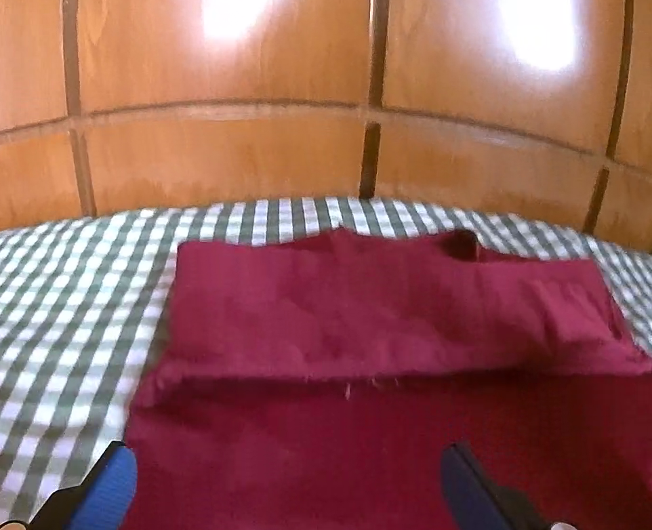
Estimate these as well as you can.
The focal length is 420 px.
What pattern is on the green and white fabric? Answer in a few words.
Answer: Gingham check
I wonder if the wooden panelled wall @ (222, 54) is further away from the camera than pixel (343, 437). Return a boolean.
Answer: true
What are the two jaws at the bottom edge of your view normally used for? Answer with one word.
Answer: Gripping
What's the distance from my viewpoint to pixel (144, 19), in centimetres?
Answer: around 43.7 cm
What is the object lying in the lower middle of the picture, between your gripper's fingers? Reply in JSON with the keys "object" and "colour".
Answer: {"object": "folded cloth or garment", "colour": "dark red"}
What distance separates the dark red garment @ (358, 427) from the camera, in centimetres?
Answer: around 23.7 cm
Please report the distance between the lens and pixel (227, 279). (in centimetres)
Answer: around 34.7 cm
